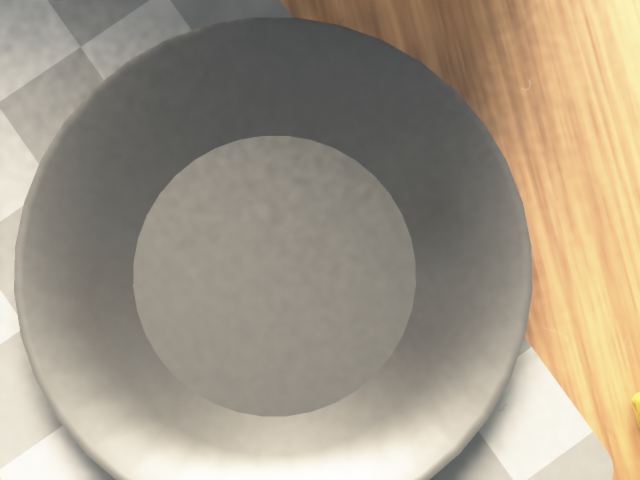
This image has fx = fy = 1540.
Question: How far is the plate at <273, 261> from me, looking through this camera? Give it in inches.
Answer: 19.7 inches

Question: how far between the plate at <273, 261> and pixel <584, 273>
Give it in inches.
Answer: 4.0 inches

Question: How far does the camera sit from pixel <311, 364>? Give it in inches.
Answer: 19.6 inches

Question: Is the gap between the camera and pixel <125, 164> smaller than 39 inches?
Answer: Yes

Question: Tell me the distance from the viewpoint to pixel <288, 443>. Give it in inches.
Answer: 19.3 inches

